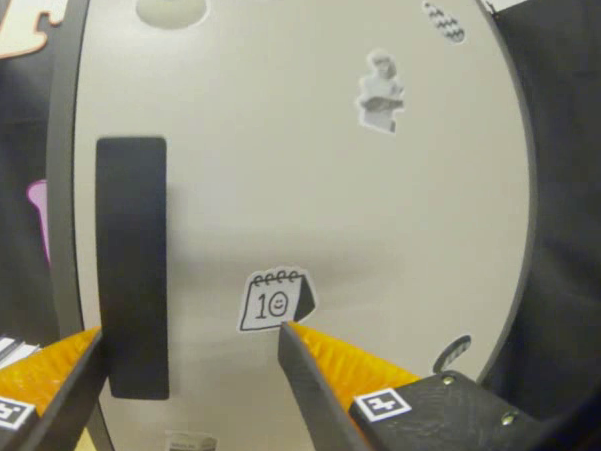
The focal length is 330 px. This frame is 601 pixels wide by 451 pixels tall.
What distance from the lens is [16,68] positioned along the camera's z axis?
1.312ft

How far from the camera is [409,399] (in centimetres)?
8.2

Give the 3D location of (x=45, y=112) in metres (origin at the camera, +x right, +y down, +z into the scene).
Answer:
(-0.468, -0.250, 0.446)

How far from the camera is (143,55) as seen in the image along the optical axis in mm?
127

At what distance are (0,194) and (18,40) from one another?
0.398 m

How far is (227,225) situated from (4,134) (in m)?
0.616

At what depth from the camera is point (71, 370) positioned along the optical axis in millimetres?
85

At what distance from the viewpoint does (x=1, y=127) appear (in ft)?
1.344

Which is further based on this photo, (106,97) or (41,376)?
(106,97)

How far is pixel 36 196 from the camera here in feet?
1.504

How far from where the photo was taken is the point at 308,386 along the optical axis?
113mm

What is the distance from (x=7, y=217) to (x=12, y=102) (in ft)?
0.903

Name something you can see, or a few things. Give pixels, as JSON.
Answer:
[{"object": "calendar sticker", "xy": [275, 300]}, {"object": "white cabinet door", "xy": [307, 201]}, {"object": "tall dark handle", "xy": [132, 261]}]

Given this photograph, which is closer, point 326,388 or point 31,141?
point 326,388

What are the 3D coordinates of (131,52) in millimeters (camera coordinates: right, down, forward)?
(-77, -99, 124)

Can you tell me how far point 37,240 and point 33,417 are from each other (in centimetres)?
58.9

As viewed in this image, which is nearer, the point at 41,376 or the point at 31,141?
the point at 41,376

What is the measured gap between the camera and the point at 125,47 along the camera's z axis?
0.401 ft
